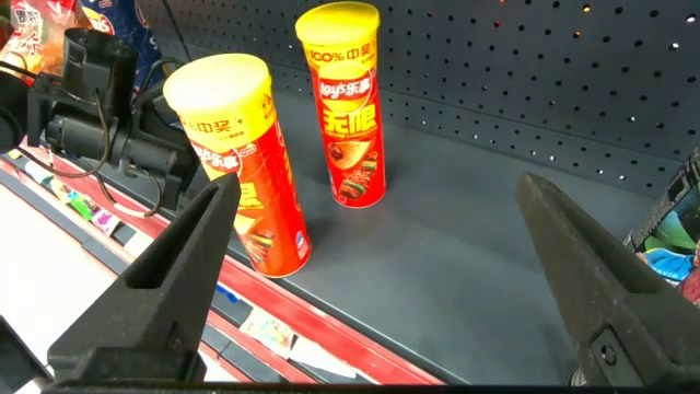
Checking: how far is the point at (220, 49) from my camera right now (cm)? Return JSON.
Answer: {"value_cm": 64.9}
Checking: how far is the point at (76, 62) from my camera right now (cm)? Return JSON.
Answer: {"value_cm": 32.5}
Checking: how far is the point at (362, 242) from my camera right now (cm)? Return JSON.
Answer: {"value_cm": 38.6}
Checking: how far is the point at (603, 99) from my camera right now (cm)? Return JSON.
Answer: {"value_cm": 36.0}
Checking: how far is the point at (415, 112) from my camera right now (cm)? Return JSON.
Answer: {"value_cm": 49.6}
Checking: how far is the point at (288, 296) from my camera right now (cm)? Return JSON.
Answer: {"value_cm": 35.3}
